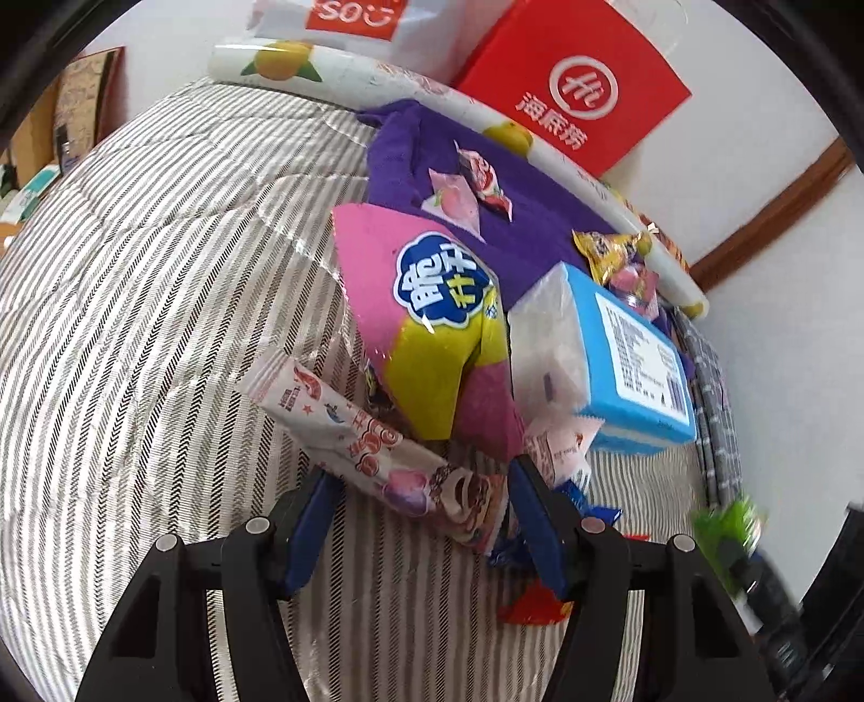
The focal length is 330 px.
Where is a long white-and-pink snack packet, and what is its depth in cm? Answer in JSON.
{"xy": [340, 437], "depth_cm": 9.6}
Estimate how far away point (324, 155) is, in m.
0.203
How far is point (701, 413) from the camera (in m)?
0.327
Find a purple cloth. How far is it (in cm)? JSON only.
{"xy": [415, 140], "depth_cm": 20.8}
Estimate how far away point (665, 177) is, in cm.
41.4
